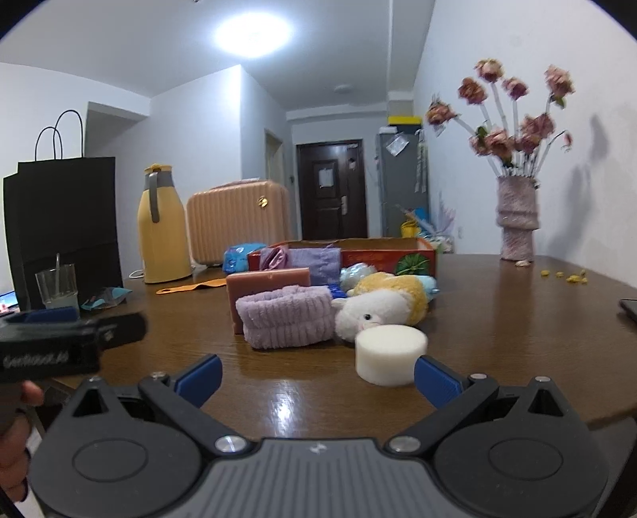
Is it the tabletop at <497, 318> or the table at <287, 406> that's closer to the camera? The table is closest.
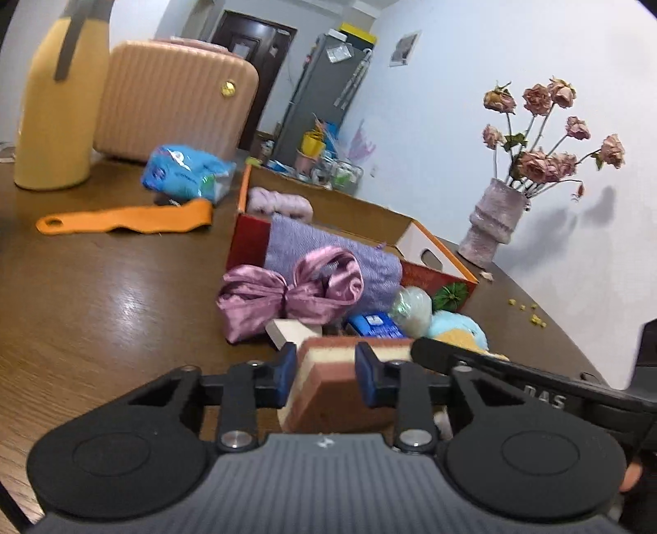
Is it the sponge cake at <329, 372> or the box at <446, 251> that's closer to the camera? The sponge cake is closest.
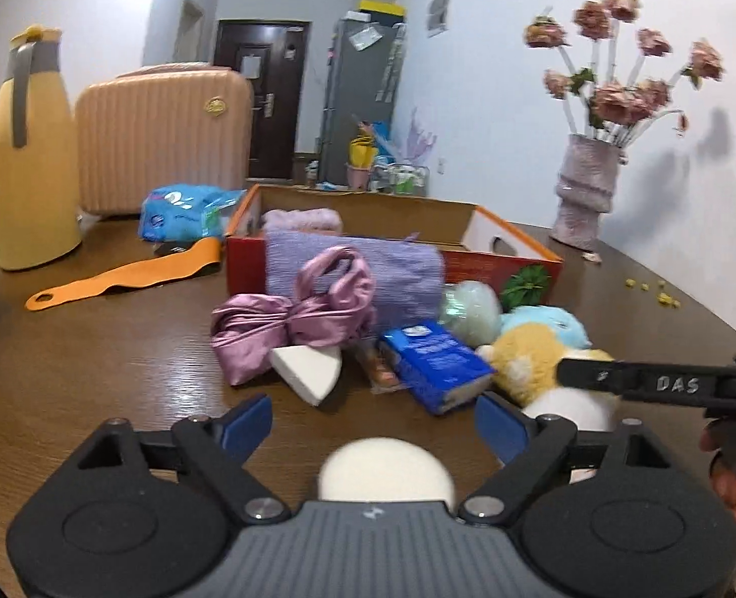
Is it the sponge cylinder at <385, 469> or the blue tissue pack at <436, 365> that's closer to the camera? The sponge cylinder is closest.
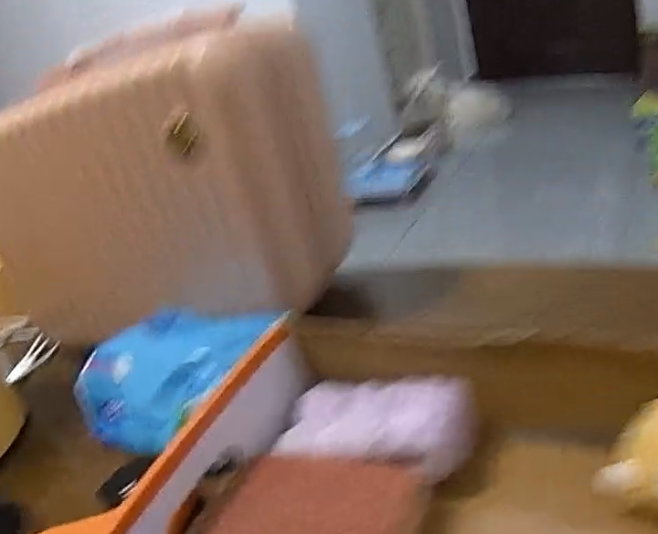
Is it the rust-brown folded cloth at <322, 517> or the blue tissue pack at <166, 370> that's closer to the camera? The rust-brown folded cloth is closest.
